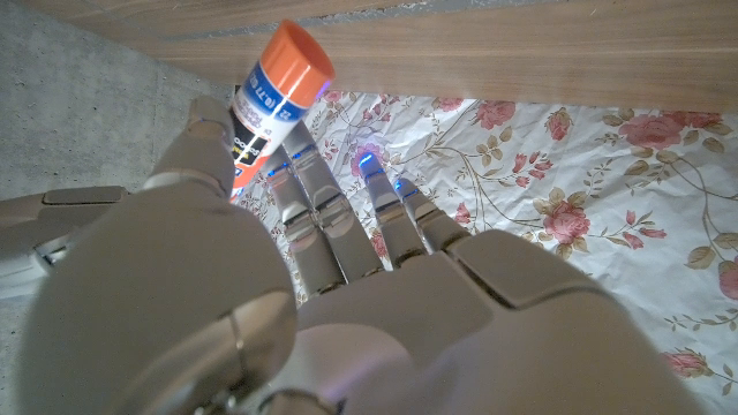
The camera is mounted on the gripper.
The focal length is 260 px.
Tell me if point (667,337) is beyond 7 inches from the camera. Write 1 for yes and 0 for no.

1

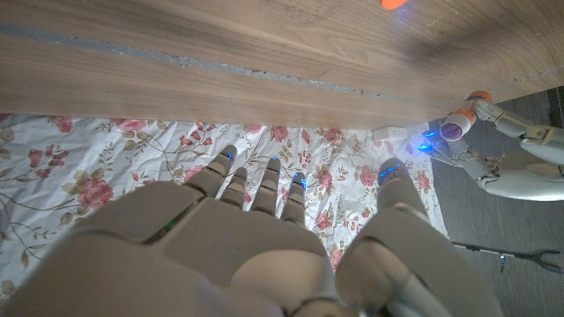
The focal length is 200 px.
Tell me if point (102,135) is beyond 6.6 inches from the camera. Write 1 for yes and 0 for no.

1

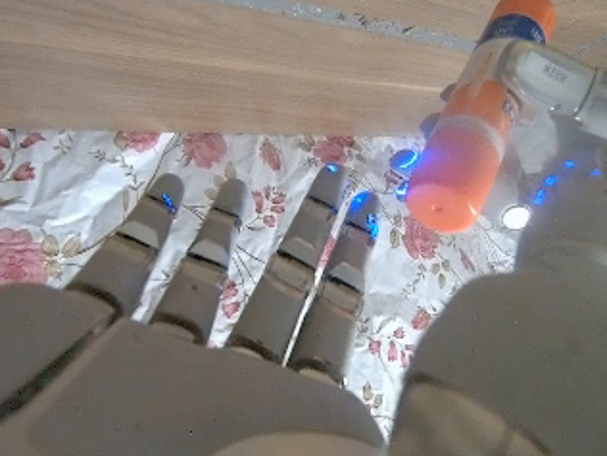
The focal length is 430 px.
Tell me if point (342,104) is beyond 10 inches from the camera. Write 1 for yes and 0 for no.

1

